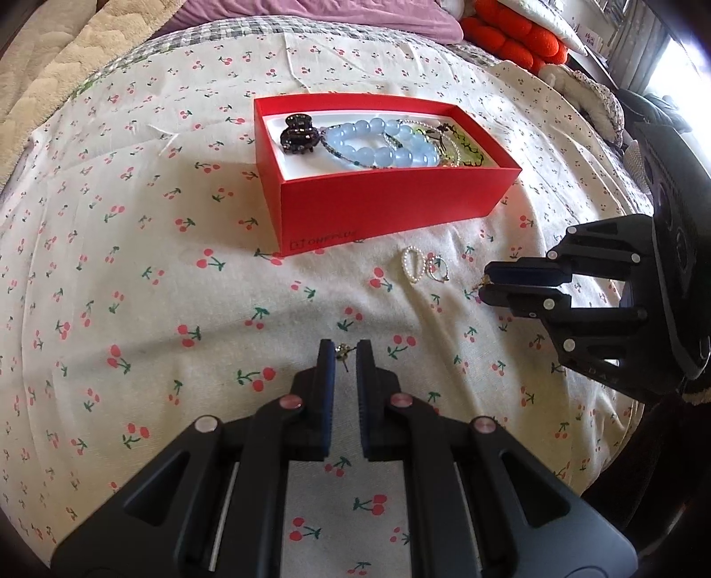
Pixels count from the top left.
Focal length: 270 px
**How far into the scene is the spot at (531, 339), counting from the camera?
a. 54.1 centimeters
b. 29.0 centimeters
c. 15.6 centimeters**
c

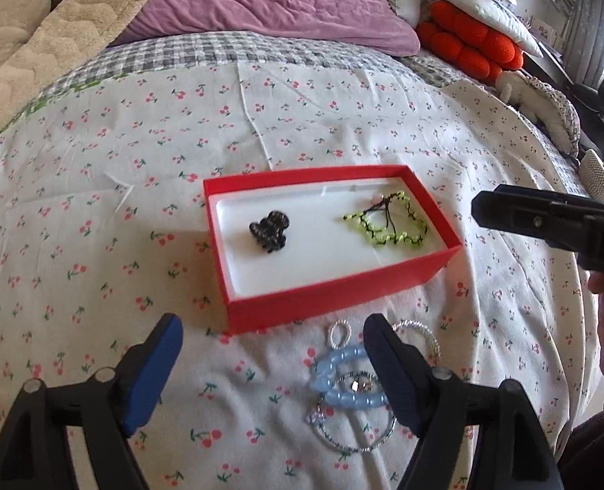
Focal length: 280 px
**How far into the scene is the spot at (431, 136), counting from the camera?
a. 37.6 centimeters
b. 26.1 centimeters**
a

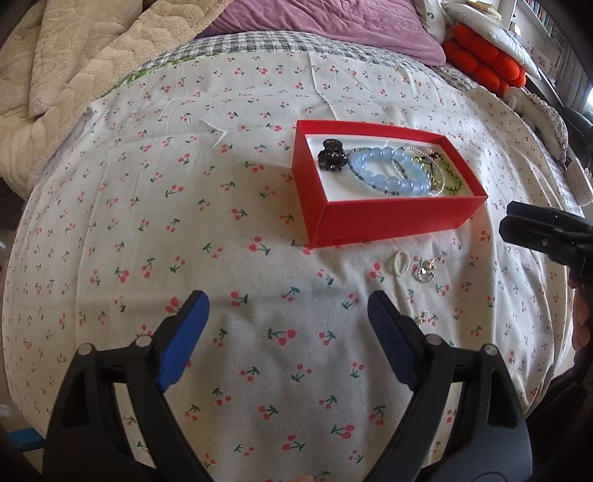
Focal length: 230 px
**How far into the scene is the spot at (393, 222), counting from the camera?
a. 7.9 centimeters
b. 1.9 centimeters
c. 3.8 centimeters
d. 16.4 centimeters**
d

